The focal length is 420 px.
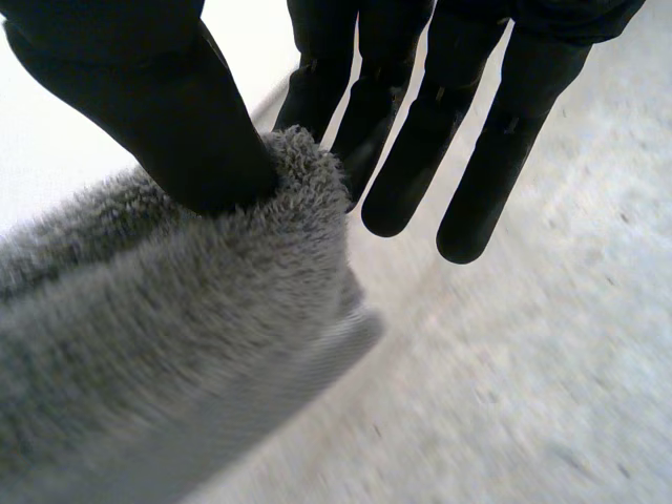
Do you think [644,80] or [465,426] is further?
[644,80]

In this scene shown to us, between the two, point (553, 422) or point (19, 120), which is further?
point (19, 120)

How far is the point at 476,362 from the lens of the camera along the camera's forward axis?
65.3 centimetres

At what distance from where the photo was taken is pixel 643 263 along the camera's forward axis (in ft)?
2.114

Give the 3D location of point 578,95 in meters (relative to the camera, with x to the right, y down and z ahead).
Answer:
(0.484, -0.302, 0.807)

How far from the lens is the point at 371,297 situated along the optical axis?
0.741 m

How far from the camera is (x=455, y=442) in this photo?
615mm

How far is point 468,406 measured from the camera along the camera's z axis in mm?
630

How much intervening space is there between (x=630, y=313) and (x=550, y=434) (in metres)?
0.220

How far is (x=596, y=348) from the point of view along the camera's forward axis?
2.014ft

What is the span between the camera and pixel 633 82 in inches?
30.78

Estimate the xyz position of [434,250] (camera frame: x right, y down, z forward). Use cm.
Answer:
(18.4, 0.3, 75.0)

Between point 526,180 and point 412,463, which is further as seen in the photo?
point 526,180

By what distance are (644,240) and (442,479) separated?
1.609ft

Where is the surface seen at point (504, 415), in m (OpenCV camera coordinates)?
(0.257, 0.249, 0.612)

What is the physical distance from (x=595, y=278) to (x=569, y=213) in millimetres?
122

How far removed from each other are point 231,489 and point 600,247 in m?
0.720

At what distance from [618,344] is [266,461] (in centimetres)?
57.4

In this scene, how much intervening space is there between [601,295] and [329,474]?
508 mm

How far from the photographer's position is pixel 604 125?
0.761m

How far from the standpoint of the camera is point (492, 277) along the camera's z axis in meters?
0.700
